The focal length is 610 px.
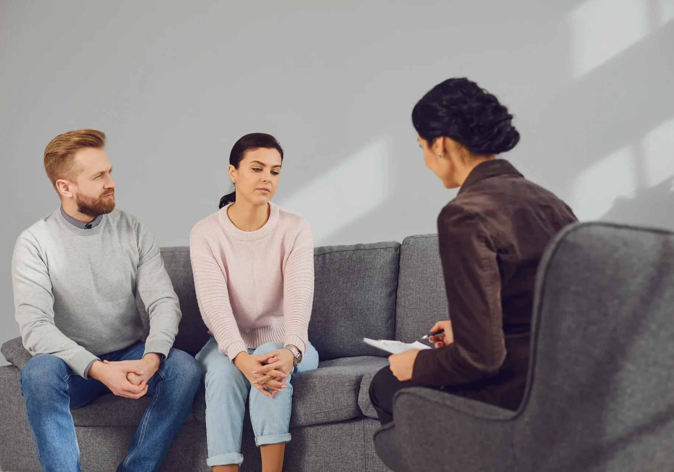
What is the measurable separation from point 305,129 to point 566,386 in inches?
93.2

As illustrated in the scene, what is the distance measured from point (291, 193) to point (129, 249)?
114 cm

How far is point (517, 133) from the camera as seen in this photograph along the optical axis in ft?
4.03

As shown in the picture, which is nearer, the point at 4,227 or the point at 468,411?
the point at 468,411

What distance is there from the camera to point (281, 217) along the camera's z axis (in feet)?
6.94

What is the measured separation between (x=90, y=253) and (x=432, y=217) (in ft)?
5.16

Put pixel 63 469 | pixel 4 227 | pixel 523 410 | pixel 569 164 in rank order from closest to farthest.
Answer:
pixel 523 410, pixel 63 469, pixel 569 164, pixel 4 227

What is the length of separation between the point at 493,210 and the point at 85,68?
295 cm

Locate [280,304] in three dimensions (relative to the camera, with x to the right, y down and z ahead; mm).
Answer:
(-196, 235, 2104)

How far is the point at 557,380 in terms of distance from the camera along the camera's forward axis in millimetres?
855

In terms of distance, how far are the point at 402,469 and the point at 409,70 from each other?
2179 mm

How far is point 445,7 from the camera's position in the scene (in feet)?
9.49

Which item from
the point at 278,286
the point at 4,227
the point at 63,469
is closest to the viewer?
the point at 63,469

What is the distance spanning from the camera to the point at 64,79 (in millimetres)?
3342

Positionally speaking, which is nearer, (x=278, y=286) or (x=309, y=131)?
(x=278, y=286)

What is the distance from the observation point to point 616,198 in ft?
8.87

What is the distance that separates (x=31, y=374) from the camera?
5.59ft

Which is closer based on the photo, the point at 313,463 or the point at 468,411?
the point at 468,411

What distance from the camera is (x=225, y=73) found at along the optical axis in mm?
3158

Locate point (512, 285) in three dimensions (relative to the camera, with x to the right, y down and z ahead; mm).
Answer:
(297, 84, 1026)

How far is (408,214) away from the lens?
293cm

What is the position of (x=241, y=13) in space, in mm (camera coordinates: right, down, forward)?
(-495, -1148, 3131)

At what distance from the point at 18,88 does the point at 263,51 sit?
1.43m
